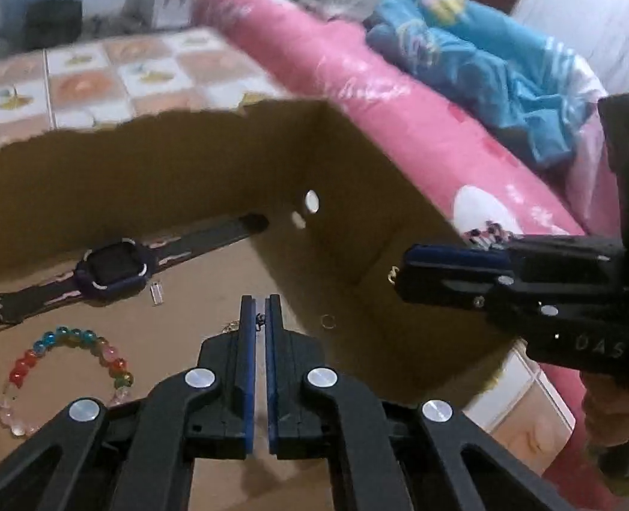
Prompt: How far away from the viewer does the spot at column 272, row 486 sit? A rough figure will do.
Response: 20 cm

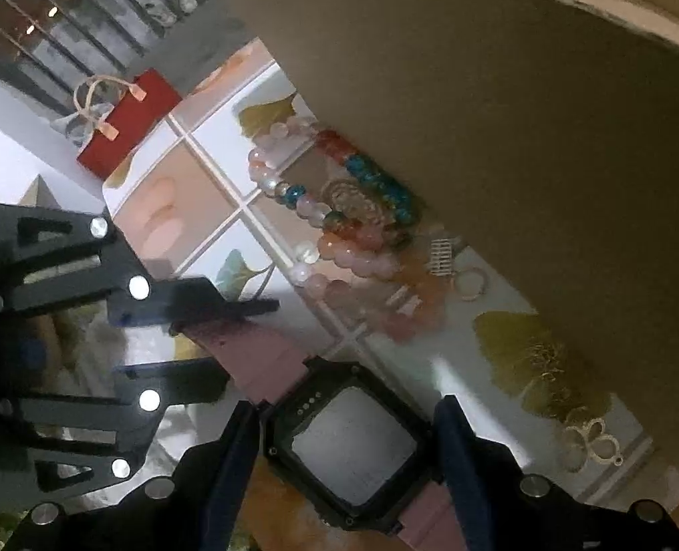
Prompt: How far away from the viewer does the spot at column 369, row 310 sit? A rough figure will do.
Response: 16 cm

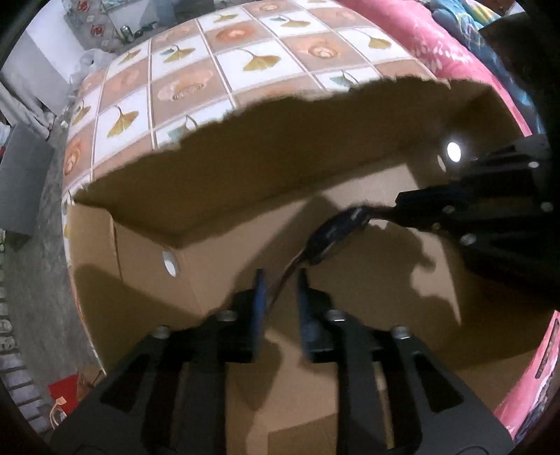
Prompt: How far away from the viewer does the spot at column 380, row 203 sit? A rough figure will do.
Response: 18 cm

